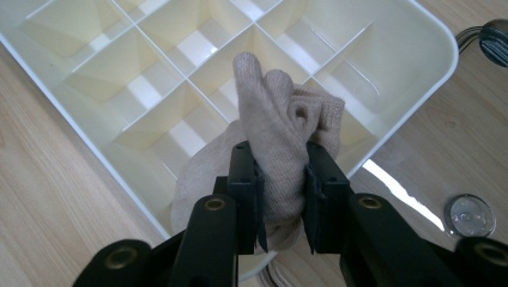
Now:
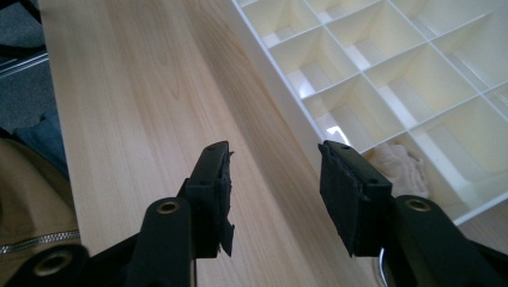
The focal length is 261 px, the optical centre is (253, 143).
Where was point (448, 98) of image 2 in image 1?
[293, 77]
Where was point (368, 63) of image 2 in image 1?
[213, 48]
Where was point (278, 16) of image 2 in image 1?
[95, 14]
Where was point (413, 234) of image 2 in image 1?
on the gripper
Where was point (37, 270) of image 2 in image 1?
on the gripper
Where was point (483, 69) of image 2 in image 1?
[328, 31]
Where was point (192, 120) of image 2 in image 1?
[31, 169]
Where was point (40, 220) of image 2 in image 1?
out of view
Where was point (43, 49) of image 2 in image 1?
out of view
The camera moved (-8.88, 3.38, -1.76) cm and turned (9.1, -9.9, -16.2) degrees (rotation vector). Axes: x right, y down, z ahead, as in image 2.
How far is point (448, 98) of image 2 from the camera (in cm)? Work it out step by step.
In image 1: (293, 77)
Lens distortion: small
With the camera's turn undone = (293, 77) rotated by (-9.1, 9.9, 16.2) degrees = (351, 138)
Shift in x = 351 - 448 = -97 px
Pixels from centre = 351 - 253 = 98 px
Depth = (focal length · move right - pixels from centre · move ahead) / shift = (261 · (-8.88) - 98 · (-1.76)) / (-97) = (-2317.68 - (-172.48)) / (-97) = -2145.2 / (-97) = 22.1 cm
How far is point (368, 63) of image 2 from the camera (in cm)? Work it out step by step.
In image 1: (213, 48)
Lens distortion: small
With the camera's turn undone = (213, 48) rotated by (-9.1, 9.9, 16.2) degrees = (280, 92)
Shift in x = 280 - 368 = -88 px
Pixels from centre = 280 - 253 = 27 px
Depth = (focal length · move right - pixels from centre · move ahead) / shift = (261 · (-8.88) - 27 · (-1.76)) / (-88) = (-2317.68 - (-47.52)) / (-88) = -2270.16 / (-88) = 25.8 cm
